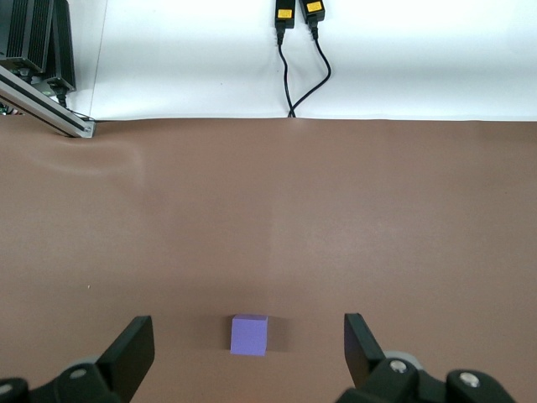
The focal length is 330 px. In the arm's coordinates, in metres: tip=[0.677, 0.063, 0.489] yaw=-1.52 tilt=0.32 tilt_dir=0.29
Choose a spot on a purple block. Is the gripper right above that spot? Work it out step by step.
Purple block: pixel (248, 335)
Spot straight below the gripper: (283, 279)
Error right in the image ~ -0.061 m
Error up in the image ~ -0.093 m
Image right, in the arm's axes = (cos(yaw), sin(yaw)) = (cos(-1.52), sin(-1.52)) = (0.051, -0.999)
Image up, in the arm's axes = (-sin(yaw), cos(yaw)) = (0.999, 0.051)
Move = error right * image right + error up * image up = -0.061 * (0.051, -0.999) + (-0.093) * (0.999, 0.051) = (-0.096, 0.056) m
Target = tip + move = (0.677, 0.063) + (-0.096, 0.056) = (0.581, 0.119) m
Distance to move = sqrt((-0.096)**2 + 0.056**2) = 0.111 m
Lined up (within 0.02 m)? 0.111 >= 0.02, so no
